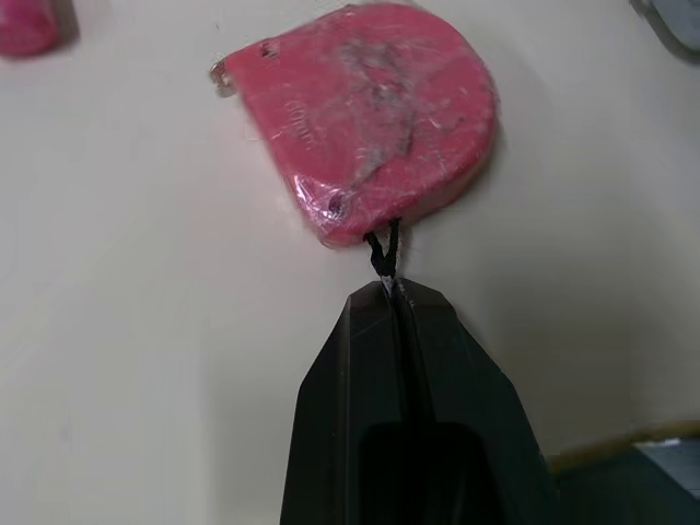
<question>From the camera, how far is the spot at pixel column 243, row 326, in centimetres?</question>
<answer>Roughly 9.9 cm from the viewpoint.</answer>
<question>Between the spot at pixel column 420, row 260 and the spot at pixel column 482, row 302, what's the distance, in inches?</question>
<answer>I'd say 0.7 in.</answer>
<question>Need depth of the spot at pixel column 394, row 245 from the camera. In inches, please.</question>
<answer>Maybe 3.9 in.</answer>
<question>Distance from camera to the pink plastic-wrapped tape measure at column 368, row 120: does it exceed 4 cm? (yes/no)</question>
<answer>Yes</answer>
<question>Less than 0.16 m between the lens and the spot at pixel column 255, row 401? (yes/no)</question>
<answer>Yes</answer>
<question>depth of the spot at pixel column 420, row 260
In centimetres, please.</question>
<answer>Approximately 10.2 cm.</answer>
